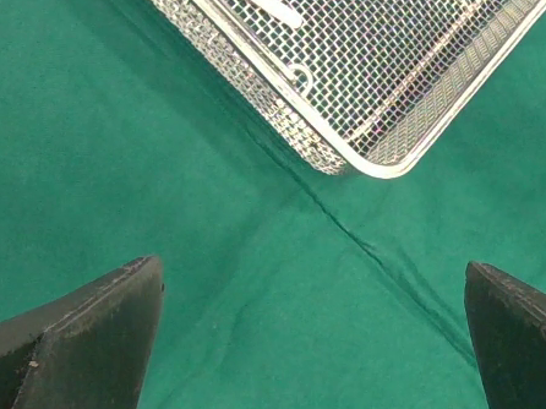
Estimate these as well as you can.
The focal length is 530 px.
Relative to the gripper, is the green cloth seen at column 33, row 146 on the left? Reply YES or NO.
Answer:
YES
Work out how far the green cloth seen at column 33, row 146 is from the camera's viewpoint.
Answer:
Roughly 27.2 centimetres
